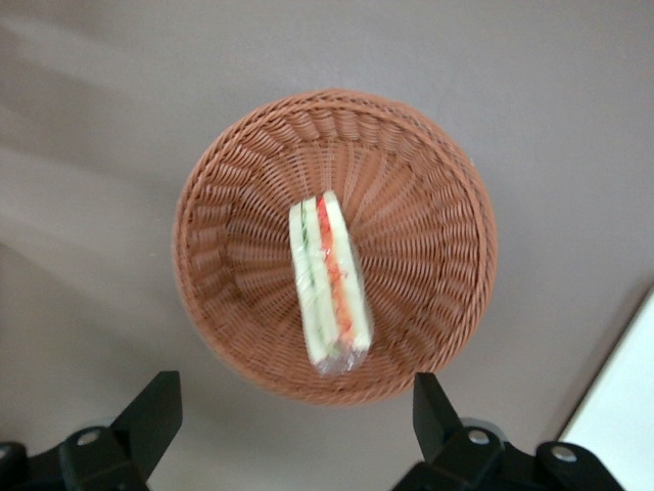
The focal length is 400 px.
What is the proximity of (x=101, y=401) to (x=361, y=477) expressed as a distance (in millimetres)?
320

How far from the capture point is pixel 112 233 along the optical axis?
416mm

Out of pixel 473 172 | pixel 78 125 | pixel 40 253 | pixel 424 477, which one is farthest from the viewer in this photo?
pixel 40 253

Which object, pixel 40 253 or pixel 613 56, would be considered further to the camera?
pixel 40 253

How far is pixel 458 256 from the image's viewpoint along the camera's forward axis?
14.64 inches

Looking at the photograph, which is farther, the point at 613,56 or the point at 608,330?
the point at 608,330

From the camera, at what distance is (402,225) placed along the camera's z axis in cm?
38.2

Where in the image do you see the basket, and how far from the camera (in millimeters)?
(225,307), 402 millimeters

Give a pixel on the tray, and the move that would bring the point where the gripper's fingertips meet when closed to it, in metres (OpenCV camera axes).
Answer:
(623,409), offset (0.333, 0.121, 0.267)

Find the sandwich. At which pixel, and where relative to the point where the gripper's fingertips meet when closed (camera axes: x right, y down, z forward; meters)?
[329,286], offset (0.012, -0.024, 0.153)

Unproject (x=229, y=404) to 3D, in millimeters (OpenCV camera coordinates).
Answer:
(-116, 177, 456)

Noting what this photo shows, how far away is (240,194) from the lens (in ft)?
1.286

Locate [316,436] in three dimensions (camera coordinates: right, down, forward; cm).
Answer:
(-1.6, 21.6, 46.0)

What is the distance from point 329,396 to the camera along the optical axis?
1.273 ft

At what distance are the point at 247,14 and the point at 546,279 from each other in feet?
1.275

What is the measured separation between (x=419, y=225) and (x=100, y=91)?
0.337 m

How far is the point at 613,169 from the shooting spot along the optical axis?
37.7 cm

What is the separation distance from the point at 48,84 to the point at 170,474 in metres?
0.453

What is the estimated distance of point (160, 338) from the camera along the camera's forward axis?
0.441 m

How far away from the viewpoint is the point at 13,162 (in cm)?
40.4
